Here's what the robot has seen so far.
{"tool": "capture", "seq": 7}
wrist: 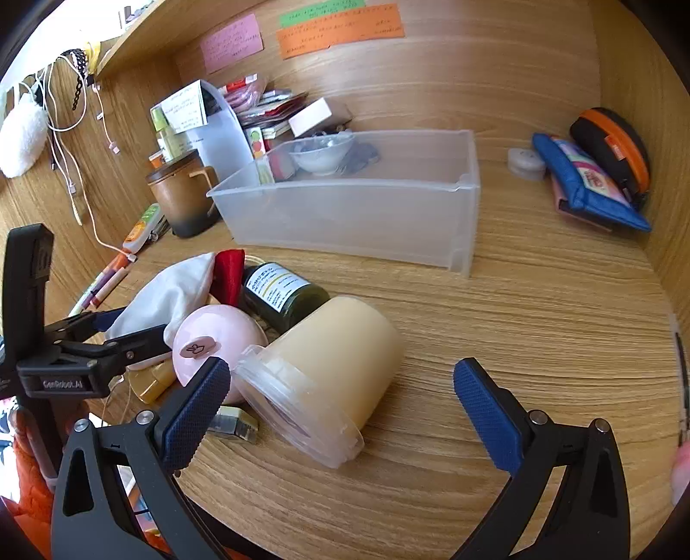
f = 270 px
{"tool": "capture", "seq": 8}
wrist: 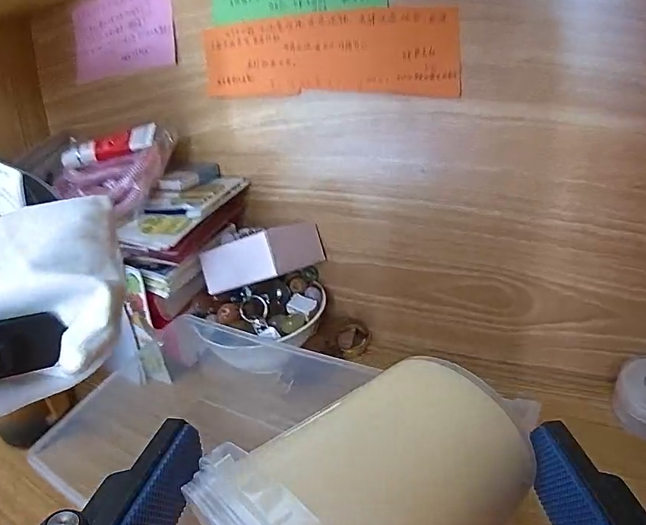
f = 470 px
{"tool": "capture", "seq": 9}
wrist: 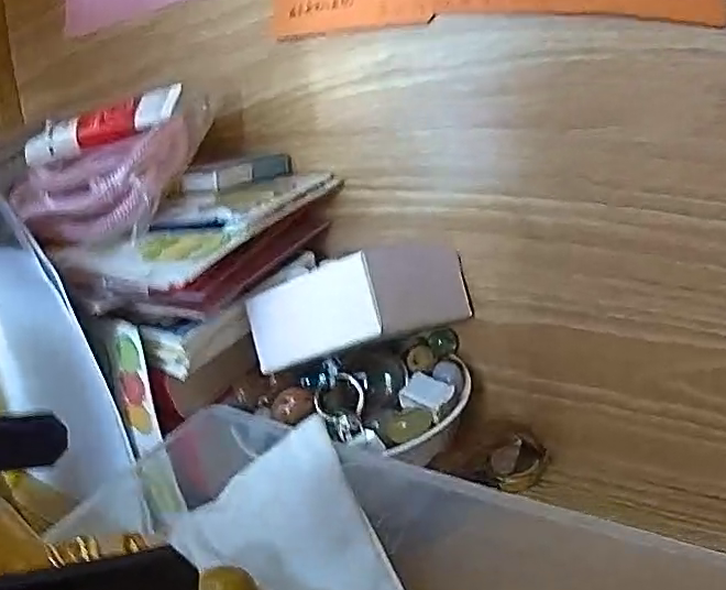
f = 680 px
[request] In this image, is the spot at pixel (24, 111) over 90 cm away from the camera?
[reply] no
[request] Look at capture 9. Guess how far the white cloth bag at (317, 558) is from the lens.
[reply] 20.7 cm
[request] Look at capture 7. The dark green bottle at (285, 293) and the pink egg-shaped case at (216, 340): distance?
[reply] 5.1 cm
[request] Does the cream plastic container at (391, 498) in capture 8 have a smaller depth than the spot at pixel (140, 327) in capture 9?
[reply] yes
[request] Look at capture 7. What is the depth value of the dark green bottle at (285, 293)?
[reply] 16.1 cm
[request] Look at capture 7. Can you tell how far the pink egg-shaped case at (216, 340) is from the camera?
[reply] 13.5 cm
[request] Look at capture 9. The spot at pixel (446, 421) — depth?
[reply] 27.8 cm
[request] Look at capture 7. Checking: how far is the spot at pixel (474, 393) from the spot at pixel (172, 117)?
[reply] 50.8 cm
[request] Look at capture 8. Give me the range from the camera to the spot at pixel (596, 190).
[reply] 27.5 cm
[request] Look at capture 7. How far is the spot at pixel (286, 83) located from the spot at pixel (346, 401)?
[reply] 49.2 cm
